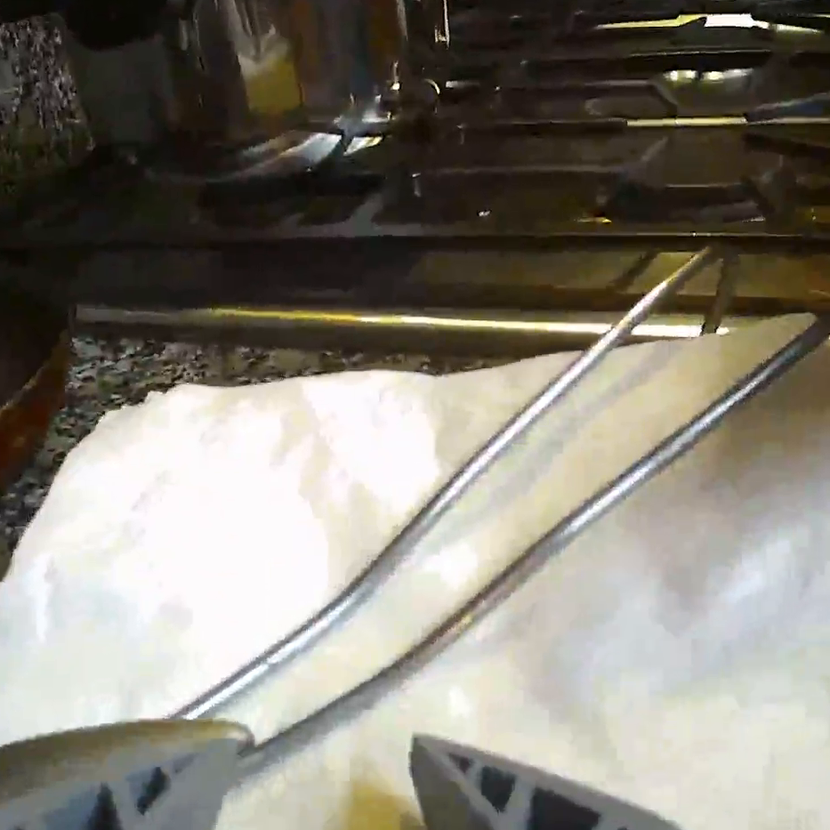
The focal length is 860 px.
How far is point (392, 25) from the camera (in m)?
0.382
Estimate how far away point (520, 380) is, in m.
0.192
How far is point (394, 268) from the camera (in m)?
0.339
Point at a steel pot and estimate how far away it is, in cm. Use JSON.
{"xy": [229, 53], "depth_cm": 36.0}
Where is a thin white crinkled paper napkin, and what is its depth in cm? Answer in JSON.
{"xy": [760, 660], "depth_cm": 12.5}
